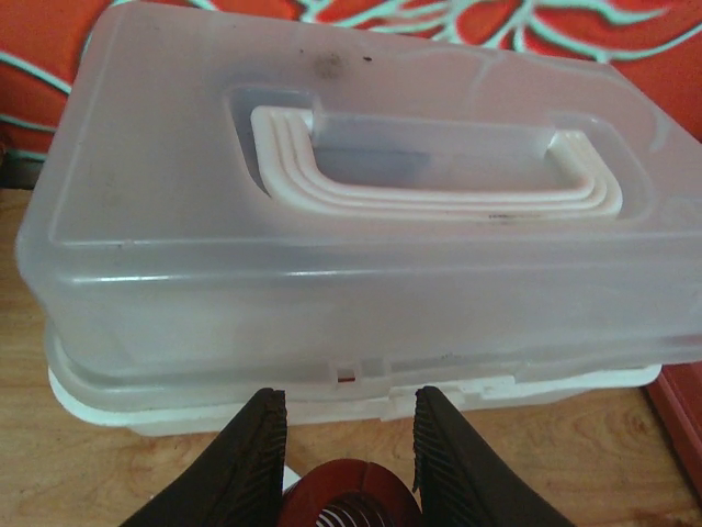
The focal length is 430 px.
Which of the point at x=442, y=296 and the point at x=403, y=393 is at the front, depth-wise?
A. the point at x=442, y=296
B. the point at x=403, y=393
A.
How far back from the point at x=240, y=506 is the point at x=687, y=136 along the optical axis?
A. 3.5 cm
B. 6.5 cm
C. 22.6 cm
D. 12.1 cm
D.
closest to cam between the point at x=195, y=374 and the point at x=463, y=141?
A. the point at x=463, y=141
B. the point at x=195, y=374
B.
